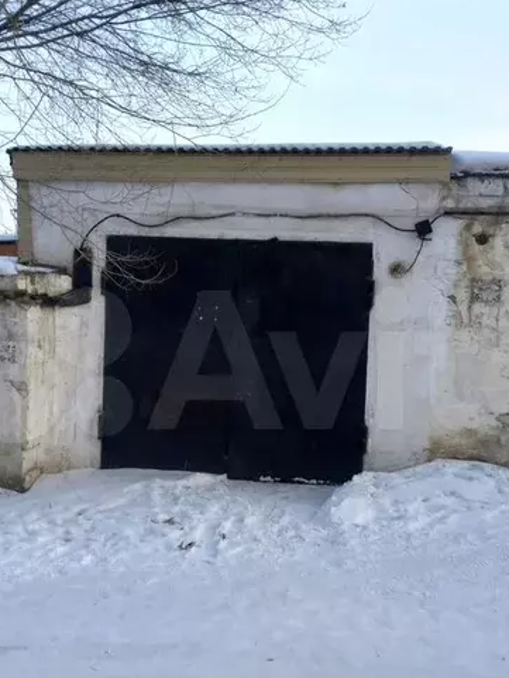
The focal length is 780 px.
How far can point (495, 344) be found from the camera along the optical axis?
6825mm

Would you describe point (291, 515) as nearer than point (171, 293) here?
Yes

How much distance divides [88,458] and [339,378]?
8.04 feet

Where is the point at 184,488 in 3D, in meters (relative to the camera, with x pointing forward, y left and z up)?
(6.69, 0.61, -1.29)

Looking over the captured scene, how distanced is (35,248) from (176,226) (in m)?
1.34

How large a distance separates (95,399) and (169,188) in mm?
2060

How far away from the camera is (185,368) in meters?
7.18

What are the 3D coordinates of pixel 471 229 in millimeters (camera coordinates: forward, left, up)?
(6851, -1913, 967)

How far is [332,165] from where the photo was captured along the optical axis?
6.85 m

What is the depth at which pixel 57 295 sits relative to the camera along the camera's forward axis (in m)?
7.02

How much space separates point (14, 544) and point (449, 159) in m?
4.64

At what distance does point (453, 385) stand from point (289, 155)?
2485 mm

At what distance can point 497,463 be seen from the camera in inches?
271

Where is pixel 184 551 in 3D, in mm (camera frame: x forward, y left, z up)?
(5228, 477, -1440)

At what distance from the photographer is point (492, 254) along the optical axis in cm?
683

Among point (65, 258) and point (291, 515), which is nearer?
point (291, 515)

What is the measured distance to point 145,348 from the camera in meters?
7.24

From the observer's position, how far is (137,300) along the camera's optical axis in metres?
7.25

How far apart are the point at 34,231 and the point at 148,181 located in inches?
46.2

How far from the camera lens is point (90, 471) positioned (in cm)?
717
